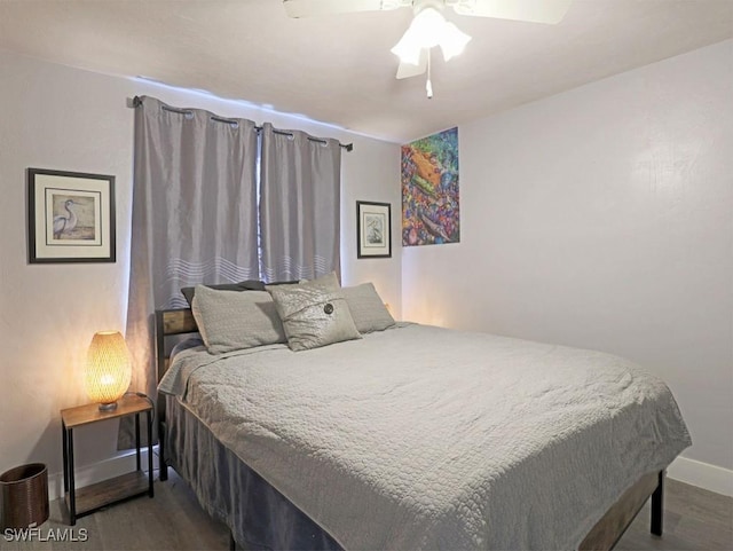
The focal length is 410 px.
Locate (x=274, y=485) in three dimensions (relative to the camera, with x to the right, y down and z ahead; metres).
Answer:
(-0.30, 0.68, 1.35)

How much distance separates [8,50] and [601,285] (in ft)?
12.0

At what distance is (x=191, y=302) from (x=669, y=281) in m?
2.81

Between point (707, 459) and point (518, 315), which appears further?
point (518, 315)

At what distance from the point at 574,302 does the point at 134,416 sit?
2909 millimetres

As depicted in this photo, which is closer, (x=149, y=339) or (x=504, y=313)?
(x=149, y=339)

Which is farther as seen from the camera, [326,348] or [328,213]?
[328,213]

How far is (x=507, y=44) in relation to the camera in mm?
2145

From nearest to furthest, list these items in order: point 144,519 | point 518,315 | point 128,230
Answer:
1. point 144,519
2. point 128,230
3. point 518,315

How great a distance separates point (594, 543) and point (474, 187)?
8.70 ft

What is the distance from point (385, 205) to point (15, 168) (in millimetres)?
2715

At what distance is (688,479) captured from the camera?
2.37m

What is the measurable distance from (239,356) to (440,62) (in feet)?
6.40

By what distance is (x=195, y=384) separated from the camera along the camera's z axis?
6.40 feet

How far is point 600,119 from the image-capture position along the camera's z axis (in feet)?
8.81

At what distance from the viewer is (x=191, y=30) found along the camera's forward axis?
6.47 ft

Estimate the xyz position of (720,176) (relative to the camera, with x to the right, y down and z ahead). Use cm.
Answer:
(192, -53, 224)

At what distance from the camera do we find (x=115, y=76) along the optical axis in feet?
8.12

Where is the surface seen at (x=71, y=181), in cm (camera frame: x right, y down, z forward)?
(-166, -53, 233)

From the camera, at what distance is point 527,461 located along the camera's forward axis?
1097mm

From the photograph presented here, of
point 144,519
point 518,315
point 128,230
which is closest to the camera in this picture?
point 144,519

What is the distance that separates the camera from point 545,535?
109cm

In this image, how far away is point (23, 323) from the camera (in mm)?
2209
